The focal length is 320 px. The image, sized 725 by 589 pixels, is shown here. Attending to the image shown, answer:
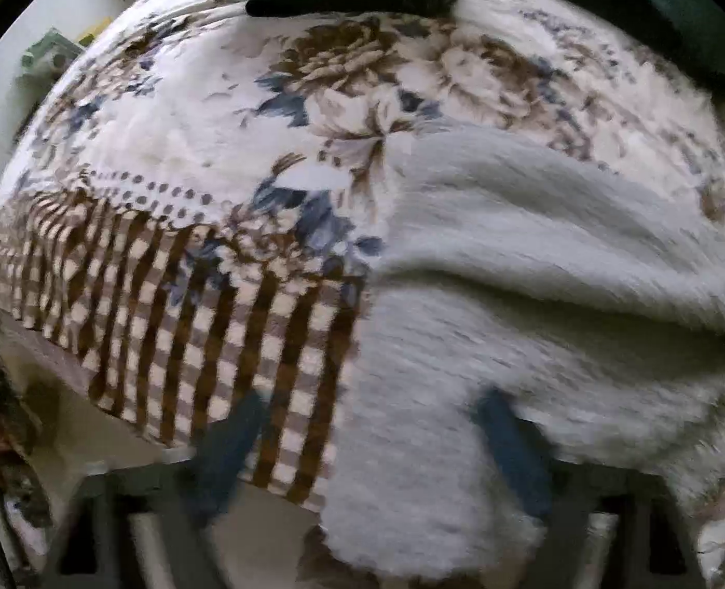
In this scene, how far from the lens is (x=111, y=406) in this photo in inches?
7.83

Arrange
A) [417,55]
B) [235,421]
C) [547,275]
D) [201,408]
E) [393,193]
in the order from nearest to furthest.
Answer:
[235,421] → [547,275] → [201,408] → [393,193] → [417,55]

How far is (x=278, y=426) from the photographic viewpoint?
0.194m

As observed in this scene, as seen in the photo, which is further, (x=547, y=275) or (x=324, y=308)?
(x=324, y=308)

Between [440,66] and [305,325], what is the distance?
0.961 feet

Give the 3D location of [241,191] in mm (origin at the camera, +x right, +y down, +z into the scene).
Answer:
(-97, -82, 232)

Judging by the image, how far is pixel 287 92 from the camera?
25.9 centimetres

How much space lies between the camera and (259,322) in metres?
0.208

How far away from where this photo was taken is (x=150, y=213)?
8.93 inches

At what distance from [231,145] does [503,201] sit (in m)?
0.229

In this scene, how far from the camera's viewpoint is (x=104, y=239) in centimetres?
22.2

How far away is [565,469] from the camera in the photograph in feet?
0.198

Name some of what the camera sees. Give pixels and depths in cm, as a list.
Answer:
- pants [550,272]: 11.2 cm
- floral blanket [203,121]: 25.4 cm

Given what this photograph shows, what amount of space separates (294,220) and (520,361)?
0.177m

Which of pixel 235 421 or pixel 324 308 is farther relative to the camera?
pixel 324 308

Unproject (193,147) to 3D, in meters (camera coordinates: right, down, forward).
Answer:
(-0.159, -0.138, 0.245)

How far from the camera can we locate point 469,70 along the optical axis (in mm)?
266

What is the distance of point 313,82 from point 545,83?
26.1cm
